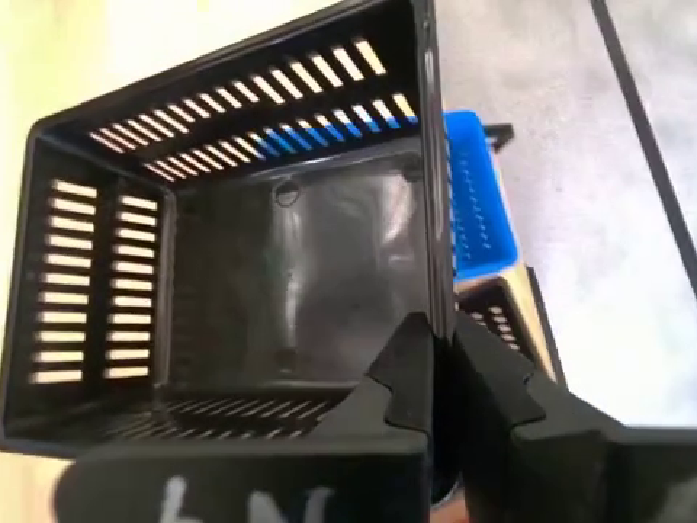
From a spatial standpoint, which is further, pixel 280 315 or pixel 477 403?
pixel 280 315

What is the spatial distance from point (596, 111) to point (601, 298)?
2.194 feet

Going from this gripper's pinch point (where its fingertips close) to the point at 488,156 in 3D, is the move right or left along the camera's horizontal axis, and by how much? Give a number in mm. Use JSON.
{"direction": "right", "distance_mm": 79}

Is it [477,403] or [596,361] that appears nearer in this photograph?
[477,403]

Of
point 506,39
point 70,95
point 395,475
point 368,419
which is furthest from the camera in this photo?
point 506,39

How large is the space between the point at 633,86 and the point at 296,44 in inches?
75.14

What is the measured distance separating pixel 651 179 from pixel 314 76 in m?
1.77

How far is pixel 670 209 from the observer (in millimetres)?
1538

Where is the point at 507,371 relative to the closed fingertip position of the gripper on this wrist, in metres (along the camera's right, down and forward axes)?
(0.007, 0.000, -0.033)

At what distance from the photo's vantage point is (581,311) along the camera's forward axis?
4.611 ft

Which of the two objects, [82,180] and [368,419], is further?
[82,180]

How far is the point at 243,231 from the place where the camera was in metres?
0.21

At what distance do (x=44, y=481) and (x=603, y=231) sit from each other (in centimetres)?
155.0

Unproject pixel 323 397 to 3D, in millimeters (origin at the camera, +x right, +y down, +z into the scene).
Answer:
(-9, 51, 177)

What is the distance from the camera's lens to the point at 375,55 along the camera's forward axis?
154mm

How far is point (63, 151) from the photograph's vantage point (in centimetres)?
19.7

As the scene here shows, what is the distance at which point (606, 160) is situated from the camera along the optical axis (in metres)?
1.54

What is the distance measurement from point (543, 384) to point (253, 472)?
5.1 cm

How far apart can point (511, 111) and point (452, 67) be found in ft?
0.81

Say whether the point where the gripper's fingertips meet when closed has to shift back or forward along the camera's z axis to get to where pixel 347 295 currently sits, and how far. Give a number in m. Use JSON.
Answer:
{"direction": "forward", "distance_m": 0.077}

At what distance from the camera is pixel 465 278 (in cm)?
30.6

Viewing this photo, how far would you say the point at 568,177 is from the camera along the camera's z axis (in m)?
1.50

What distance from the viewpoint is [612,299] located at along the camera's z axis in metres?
1.43

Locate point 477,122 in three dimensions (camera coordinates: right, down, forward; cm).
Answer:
(9.1, -9.7, 32.4)

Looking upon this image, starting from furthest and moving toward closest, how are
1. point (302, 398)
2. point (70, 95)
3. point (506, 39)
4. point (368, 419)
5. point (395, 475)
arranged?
point (506, 39)
point (70, 95)
point (302, 398)
point (368, 419)
point (395, 475)

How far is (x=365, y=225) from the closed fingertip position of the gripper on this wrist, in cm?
8.6

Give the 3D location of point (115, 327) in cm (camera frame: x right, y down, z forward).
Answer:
(-9.6, 2.7, 20.3)
